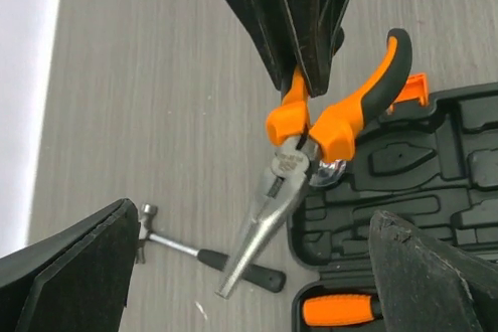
Query: To tow the fat orange handle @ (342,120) toward the nearer side edge of the picture, do you pull it left?
A: no B: yes
Result: A
Query: If I pad the canvas so the fat orange handle ends up centred, which side needs the extra padding, right or left?
A: right B: left
Result: A
